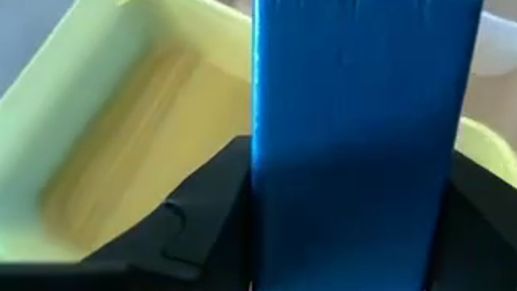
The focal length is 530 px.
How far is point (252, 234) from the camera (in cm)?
8.5
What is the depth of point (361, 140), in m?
0.074
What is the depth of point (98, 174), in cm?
25.8
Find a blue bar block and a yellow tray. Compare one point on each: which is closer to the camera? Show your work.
Blue bar block: at (363, 99), depth ≈ 7.1 cm
Yellow tray: at (54, 148), depth ≈ 24.7 cm
Comparison: 7.1 < 24.7
Answer: blue bar block
